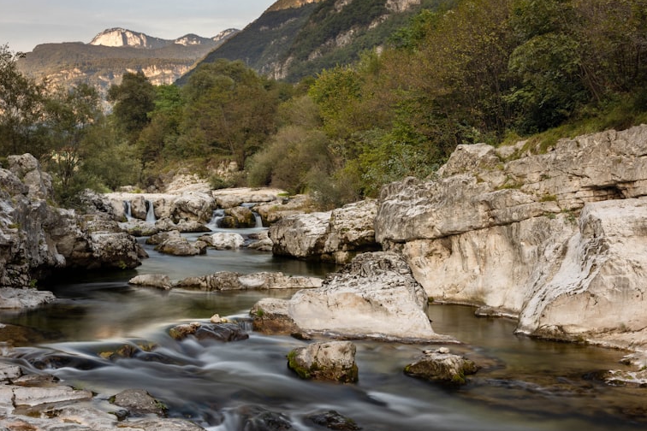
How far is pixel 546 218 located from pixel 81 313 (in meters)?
12.5

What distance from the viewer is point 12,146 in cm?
3041

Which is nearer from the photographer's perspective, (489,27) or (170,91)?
(489,27)

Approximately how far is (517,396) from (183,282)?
12.5 meters

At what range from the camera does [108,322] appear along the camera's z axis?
549 inches

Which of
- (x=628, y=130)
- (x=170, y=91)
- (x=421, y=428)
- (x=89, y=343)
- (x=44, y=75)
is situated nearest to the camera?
(x=421, y=428)

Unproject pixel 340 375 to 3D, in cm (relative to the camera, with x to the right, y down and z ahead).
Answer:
(29, 287, 1031)

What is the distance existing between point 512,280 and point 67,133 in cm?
2710

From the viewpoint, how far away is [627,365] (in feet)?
34.5

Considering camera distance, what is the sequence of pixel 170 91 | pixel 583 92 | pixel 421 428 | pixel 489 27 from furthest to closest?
pixel 170 91, pixel 489 27, pixel 583 92, pixel 421 428

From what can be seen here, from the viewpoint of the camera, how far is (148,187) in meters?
60.0

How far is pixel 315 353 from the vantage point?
10.7 m

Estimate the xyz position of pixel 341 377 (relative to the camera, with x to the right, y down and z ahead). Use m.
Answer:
(0.32, 2.90, 10.31)

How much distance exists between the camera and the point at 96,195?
34.4 meters

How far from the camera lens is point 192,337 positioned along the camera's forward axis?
507 inches

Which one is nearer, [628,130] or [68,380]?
[68,380]

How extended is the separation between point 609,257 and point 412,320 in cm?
429

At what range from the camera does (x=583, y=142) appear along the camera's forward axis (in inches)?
596

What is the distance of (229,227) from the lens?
35.3 meters

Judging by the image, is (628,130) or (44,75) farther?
(44,75)

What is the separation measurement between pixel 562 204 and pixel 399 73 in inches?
618

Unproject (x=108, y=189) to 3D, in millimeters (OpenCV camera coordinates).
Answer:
(-16415, -1990, 42454)

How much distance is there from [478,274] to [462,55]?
34.7 ft
